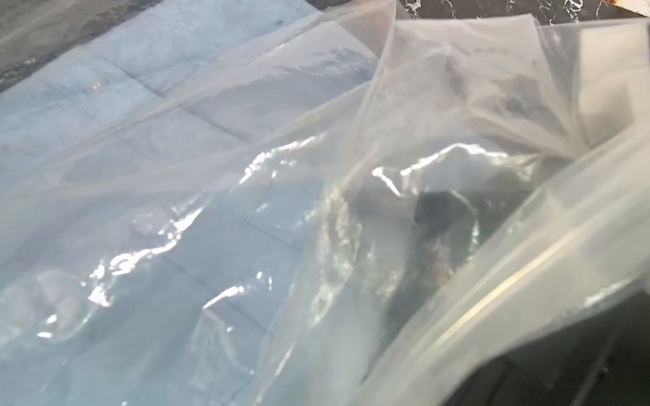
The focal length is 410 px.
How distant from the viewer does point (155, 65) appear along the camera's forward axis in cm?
29.7

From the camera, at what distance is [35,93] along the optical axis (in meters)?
0.275

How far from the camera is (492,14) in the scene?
1.408 ft

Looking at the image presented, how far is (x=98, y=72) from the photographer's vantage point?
0.288 m

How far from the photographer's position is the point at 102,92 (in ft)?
0.918
